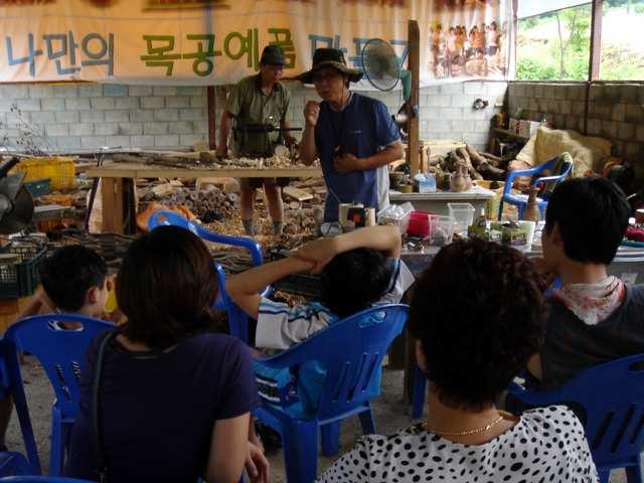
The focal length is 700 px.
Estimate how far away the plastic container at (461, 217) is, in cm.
357.0
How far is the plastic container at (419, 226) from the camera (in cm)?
329.1
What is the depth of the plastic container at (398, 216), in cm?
335.5
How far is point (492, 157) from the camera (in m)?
10.414
